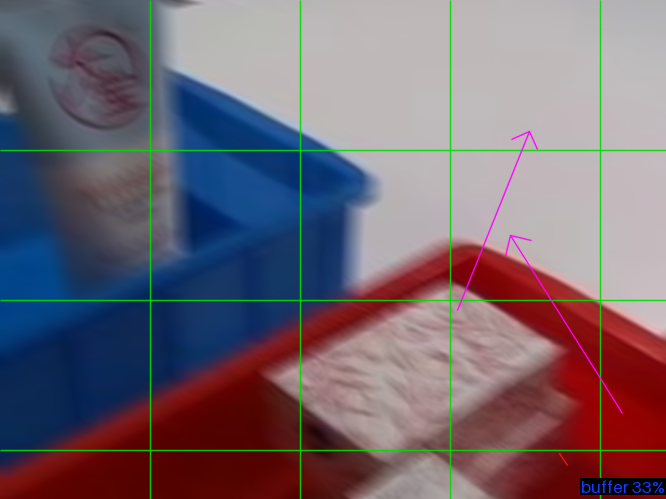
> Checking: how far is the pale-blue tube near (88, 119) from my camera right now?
40.6 cm.
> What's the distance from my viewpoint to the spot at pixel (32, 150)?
40.3 cm.
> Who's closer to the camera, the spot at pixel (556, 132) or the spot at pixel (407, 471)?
The spot at pixel (407, 471).
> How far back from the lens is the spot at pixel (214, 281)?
44.6 cm.
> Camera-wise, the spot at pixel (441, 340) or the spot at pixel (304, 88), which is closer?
The spot at pixel (441, 340).
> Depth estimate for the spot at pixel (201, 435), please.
39.4 cm.
